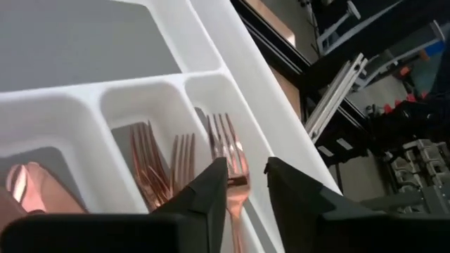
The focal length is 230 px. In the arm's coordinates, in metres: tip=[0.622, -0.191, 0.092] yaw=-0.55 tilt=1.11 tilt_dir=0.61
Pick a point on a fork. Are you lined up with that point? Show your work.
Fork: pixel (159, 187)
Going straight down, the gripper lands at: (169, 206)
Offset right in the picture ≈ -0.016 m
Offset up in the picture ≈ 0.007 m
Picture right, in the arm's axes = (cos(yaw), sin(yaw)) = (cos(-0.55), sin(-0.55)) = (0.853, -0.523)
Picture up, in the arm's axes = (-sin(yaw), cos(yaw)) = (0.523, 0.853)
Move = offset right × picture right + offset up × picture up = -0.016 × (0.853, -0.523) + 0.007 × (0.523, 0.853) = (-0.010, 0.014) m
New position = tip + move = (0.622, -0.191) + (-0.010, 0.014) = (0.612, -0.177) m
Distance to move = √((-0.010)² + 0.014²) = 0.017 m
Lined up (within 0.02 m)? 0.017 < 0.02, so yes
